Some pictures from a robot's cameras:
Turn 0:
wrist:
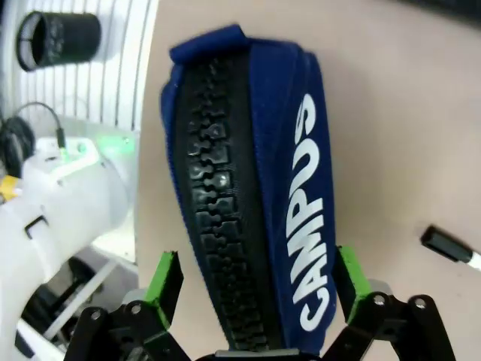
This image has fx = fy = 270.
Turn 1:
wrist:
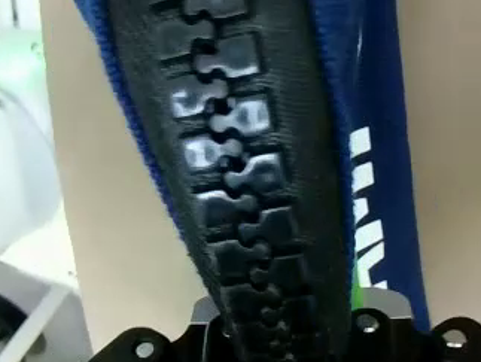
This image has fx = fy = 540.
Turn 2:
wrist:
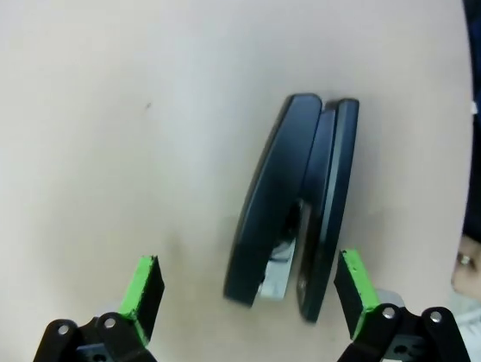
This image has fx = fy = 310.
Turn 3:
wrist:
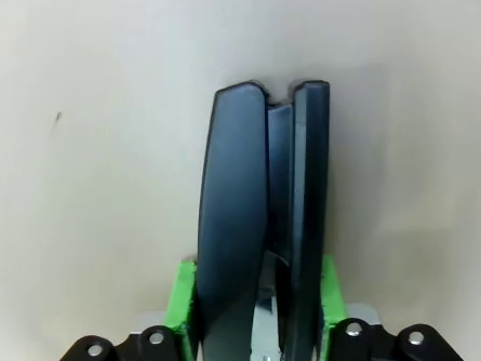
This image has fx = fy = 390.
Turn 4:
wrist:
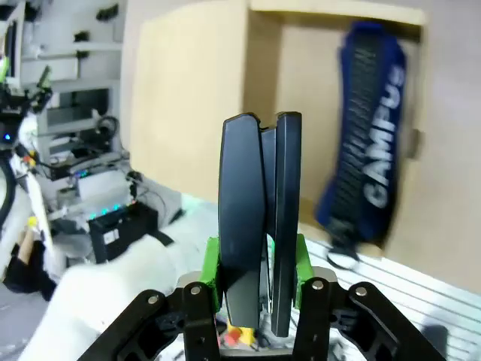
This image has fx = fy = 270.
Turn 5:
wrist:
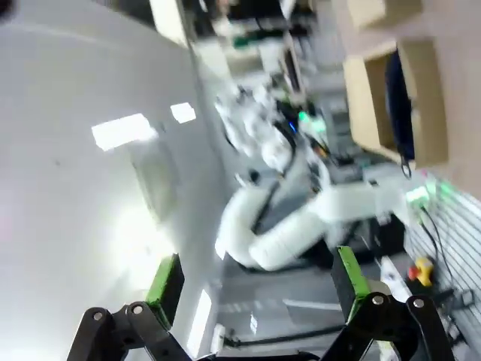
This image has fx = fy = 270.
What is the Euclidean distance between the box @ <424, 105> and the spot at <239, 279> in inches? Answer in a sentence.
Measured in 3D, the distance from the box @ <424, 105> to the spot at <239, 279> is 158.2 inches.
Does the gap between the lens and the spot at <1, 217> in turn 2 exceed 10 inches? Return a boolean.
False
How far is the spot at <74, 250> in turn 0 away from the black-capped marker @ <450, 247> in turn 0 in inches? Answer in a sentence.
Going straight from the spot at <74, 250> in turn 0 to the black-capped marker @ <450, 247> in turn 0 covers 16.3 inches.
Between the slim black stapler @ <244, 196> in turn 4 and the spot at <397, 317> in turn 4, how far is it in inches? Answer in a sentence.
The Euclidean distance from the spot at <397, 317> in turn 4 to the slim black stapler @ <244, 196> in turn 4 measures 3.1 inches.
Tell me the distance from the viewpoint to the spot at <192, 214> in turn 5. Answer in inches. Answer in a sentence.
The picture puts the spot at <192, 214> in turn 5 at a depth of 147.7 inches.
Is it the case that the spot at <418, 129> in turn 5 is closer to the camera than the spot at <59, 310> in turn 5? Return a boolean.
True
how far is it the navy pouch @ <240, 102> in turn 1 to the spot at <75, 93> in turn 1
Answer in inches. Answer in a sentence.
The distance from the navy pouch @ <240, 102> in turn 1 to the spot at <75, 93> in turn 1 is 5.7 inches.
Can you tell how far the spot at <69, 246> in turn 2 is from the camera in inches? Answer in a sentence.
Measured from the camera, the spot at <69, 246> in turn 2 is 7.1 inches away.
